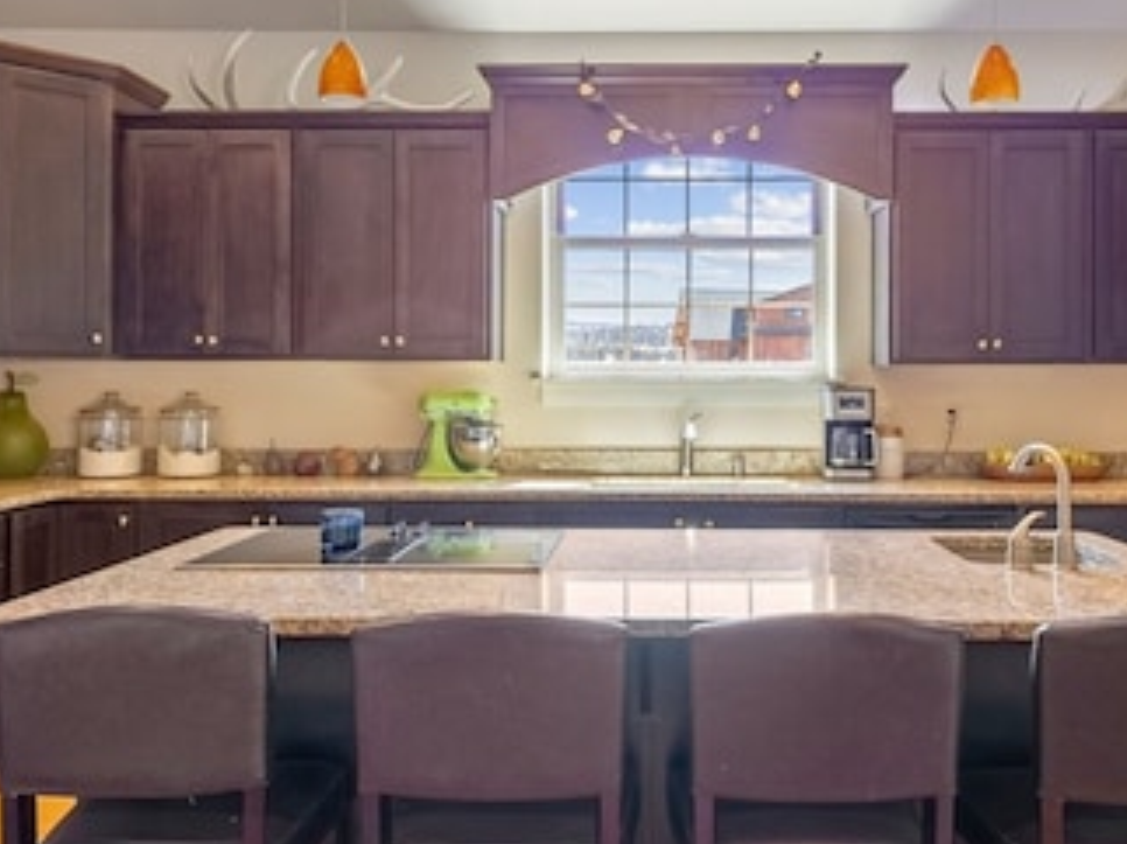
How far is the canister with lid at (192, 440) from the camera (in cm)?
468.8
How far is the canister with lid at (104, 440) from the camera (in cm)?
464.5
